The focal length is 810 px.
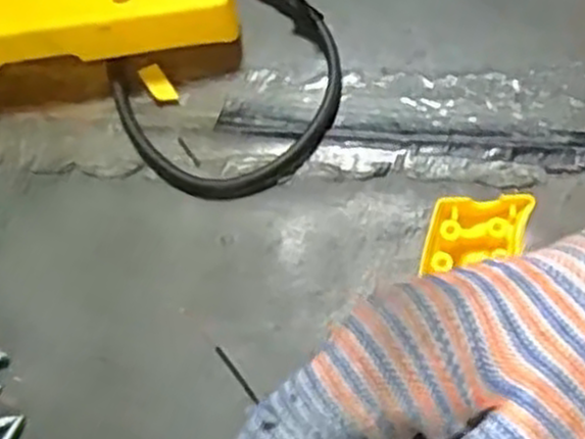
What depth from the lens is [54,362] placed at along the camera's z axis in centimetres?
29.5

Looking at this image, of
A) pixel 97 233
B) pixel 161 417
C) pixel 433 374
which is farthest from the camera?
pixel 97 233

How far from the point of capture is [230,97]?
33.2 centimetres

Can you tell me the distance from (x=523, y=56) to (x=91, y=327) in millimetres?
195

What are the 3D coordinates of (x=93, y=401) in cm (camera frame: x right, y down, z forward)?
(-6.5, 6.0, 28.8)

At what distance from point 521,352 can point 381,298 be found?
3.3 cm

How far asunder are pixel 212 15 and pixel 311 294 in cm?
11.4

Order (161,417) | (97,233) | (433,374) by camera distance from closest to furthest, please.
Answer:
(433,374) → (161,417) → (97,233)

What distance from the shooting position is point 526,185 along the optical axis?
299 millimetres

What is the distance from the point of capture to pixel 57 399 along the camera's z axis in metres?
0.290

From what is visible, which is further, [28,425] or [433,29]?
[433,29]

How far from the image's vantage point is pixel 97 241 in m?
0.312

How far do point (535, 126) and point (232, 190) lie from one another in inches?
4.72

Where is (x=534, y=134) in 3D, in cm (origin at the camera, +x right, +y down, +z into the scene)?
(9.4, -3.3, 30.7)

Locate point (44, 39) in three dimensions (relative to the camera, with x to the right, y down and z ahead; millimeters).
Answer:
(-93, -69, 319)

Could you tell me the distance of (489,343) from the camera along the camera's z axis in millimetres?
169

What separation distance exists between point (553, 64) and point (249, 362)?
167mm

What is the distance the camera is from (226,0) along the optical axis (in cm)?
31.3

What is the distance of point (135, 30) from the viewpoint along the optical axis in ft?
1.044

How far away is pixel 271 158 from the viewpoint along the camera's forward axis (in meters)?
0.315

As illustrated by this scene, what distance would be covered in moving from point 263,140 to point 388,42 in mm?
69

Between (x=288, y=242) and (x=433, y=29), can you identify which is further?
(x=433, y=29)
